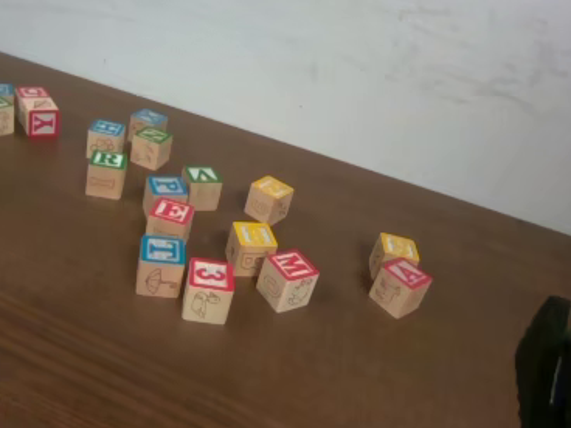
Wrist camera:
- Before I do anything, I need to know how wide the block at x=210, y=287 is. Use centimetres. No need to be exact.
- 3 centimetres
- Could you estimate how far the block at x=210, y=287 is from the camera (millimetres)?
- 328 millimetres
